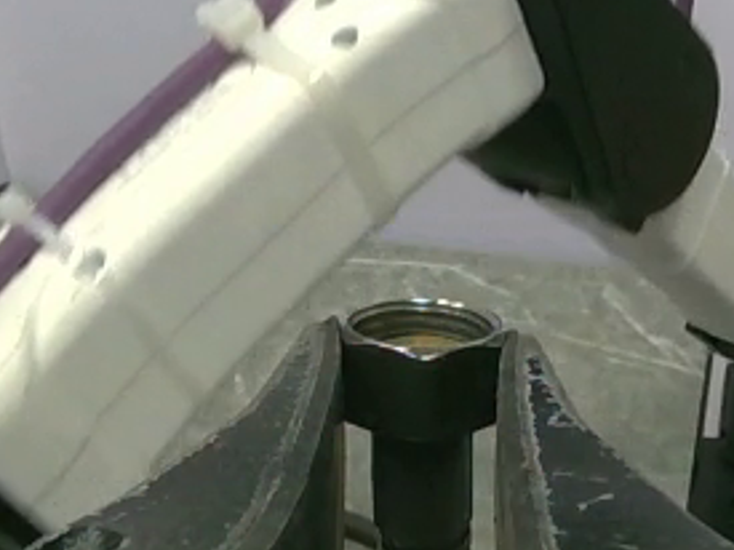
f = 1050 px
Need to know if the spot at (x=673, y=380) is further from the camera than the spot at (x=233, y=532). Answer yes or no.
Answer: yes
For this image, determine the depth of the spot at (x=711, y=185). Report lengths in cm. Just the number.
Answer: 38.7
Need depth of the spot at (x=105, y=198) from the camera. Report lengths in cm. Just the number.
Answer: 25.7
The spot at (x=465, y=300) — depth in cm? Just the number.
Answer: 82.6
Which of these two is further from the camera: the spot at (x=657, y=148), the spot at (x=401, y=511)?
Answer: spot at (x=657, y=148)
